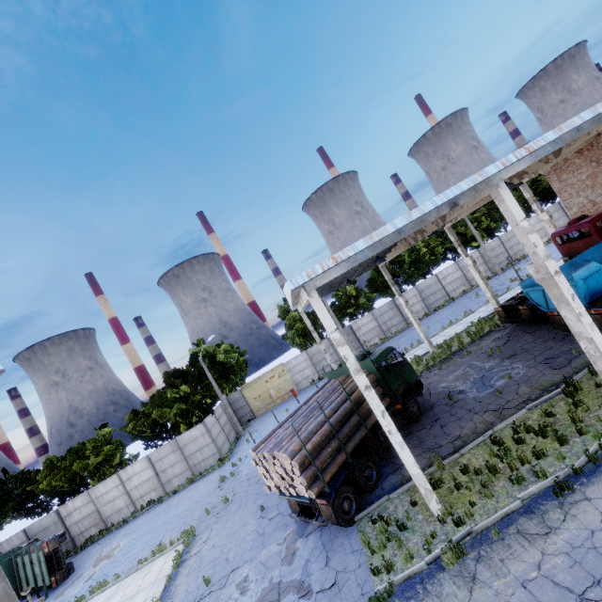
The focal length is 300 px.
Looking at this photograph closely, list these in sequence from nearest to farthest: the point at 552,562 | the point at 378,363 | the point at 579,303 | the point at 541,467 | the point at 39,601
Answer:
1. the point at 552,562
2. the point at 541,467
3. the point at 579,303
4. the point at 378,363
5. the point at 39,601

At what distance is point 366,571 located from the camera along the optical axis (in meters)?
8.60

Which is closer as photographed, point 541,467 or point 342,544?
point 541,467

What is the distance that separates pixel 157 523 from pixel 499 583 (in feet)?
72.3

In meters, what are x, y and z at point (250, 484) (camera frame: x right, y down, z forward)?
(-3.06, 11.20, 18.33)

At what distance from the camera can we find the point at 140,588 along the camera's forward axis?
1422cm

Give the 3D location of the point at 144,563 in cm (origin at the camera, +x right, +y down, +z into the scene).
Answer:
(-832, 1398, 1600)

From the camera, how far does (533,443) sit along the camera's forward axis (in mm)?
9602

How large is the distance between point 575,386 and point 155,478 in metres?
29.4

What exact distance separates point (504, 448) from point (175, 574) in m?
15.1

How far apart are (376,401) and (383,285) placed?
3115 centimetres

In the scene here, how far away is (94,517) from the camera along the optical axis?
25.4 meters

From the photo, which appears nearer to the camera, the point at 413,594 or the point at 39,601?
the point at 413,594

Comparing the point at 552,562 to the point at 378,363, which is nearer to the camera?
the point at 552,562

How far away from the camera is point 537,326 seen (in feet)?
56.3

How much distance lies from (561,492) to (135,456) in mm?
31646

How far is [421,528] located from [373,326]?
90.1ft

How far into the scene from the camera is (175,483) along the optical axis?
84.5 ft

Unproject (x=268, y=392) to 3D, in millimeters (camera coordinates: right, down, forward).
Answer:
(-3760, 10626, 34875)

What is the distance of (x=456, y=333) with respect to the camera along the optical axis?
2275 cm

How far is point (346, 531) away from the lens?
34.2 ft

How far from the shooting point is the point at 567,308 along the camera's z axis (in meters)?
9.60

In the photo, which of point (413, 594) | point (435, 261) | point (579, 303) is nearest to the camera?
point (413, 594)
